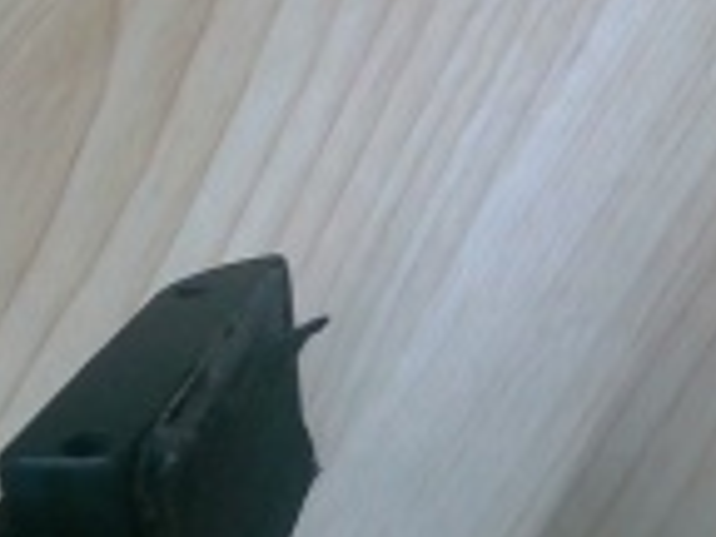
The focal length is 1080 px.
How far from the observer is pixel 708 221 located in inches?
5.35

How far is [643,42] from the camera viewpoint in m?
0.15

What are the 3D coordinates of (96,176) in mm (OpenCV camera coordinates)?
(-38, -13, 175)

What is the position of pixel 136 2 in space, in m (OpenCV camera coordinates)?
(-0.034, -0.042, 0.186)

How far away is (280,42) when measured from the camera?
0.566 ft

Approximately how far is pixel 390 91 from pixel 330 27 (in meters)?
0.02

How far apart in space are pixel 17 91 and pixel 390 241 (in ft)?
0.23

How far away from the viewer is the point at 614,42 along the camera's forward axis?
5.96 inches

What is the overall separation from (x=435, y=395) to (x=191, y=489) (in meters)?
0.07

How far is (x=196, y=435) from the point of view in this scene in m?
0.08

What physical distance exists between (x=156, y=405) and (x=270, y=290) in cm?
2.5

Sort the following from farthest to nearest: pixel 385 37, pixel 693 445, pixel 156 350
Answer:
pixel 385 37
pixel 693 445
pixel 156 350

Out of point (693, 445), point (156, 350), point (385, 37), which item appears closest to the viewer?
point (156, 350)

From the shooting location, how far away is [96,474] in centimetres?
7.3

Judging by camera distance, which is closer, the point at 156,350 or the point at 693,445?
the point at 156,350

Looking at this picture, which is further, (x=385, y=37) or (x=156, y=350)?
(x=385, y=37)

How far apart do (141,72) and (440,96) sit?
50 mm

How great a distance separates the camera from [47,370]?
6.48 inches

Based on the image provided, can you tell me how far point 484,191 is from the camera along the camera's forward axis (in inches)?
5.89

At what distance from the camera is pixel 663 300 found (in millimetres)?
134

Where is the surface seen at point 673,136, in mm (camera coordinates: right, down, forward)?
(43, -18, 142)

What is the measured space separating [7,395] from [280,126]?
2.17 inches
